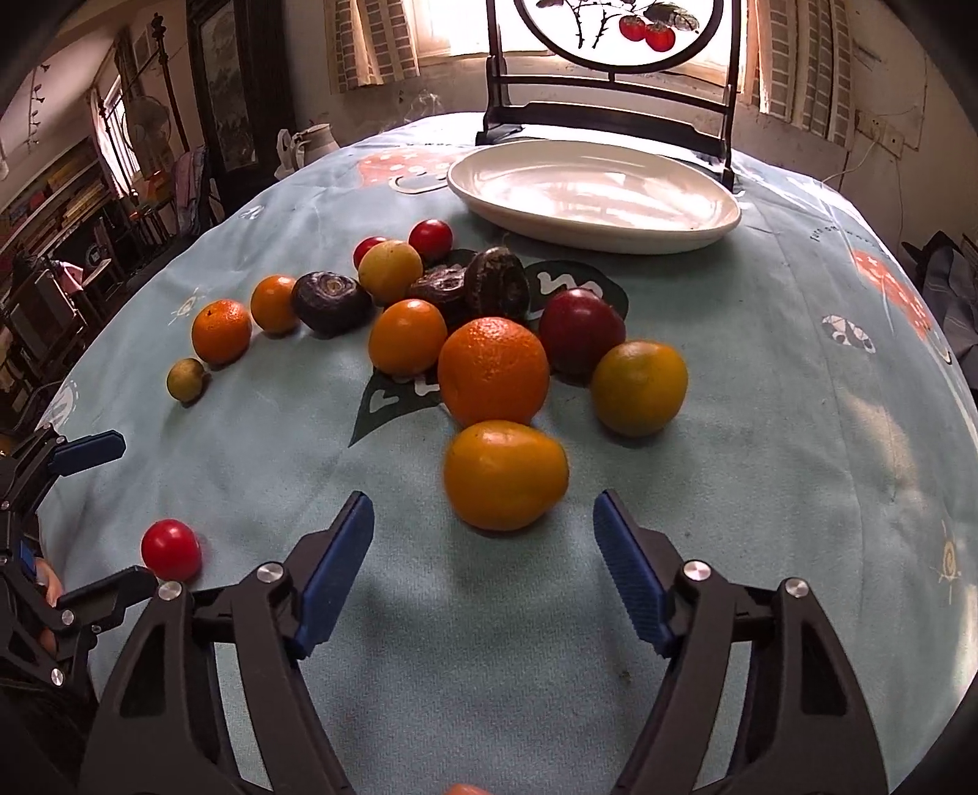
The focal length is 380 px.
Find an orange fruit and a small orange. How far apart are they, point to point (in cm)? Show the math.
Orange fruit: at (494, 371), depth ≈ 13.2 cm
Small orange: at (222, 326), depth ≈ 18.8 cm
Offset across the image ≈ 16.9 cm
Depth offset = 18.8 - 13.2 = 5.6 cm
Straight-line distance = √(offset across the image² + depth offset²) = √(16.9² + 5.6²) = 17.8 cm
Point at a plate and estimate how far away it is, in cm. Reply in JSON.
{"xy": [579, 194], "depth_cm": 29.8}
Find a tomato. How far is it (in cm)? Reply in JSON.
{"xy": [181, 542], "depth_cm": 11.2}
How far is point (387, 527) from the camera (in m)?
0.13
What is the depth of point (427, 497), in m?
0.14
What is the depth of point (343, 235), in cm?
28.6
